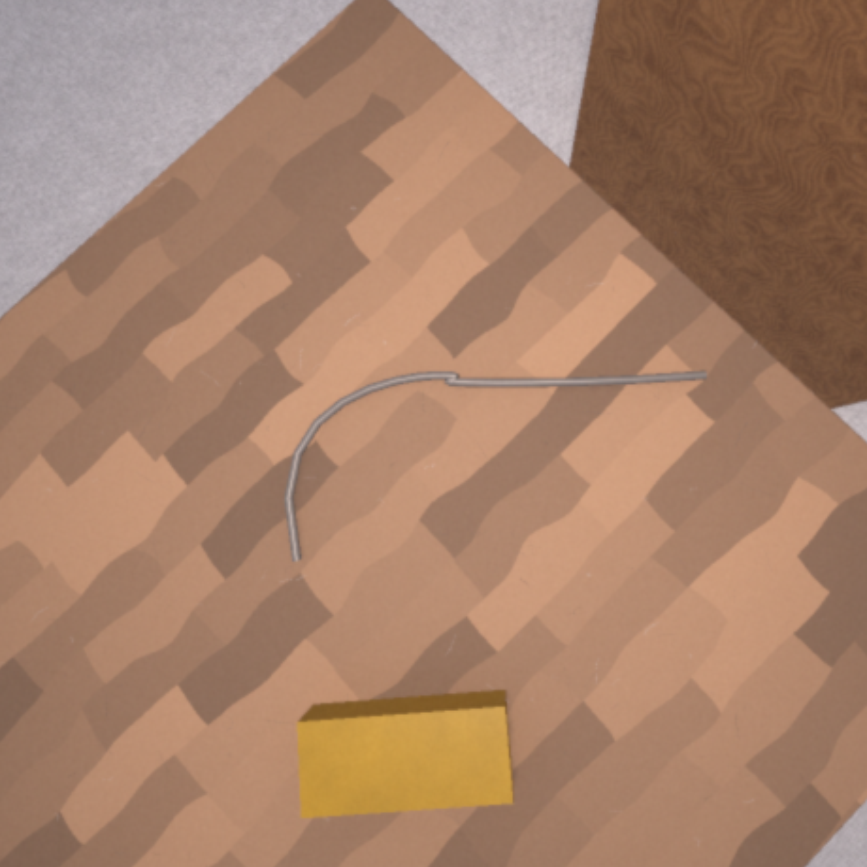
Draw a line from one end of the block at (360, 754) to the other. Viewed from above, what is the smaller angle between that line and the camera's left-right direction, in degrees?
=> About 4°
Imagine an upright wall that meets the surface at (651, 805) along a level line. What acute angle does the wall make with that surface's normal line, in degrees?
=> About 0°
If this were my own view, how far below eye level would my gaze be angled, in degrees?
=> About 81°
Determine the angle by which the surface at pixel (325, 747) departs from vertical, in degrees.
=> About 90°
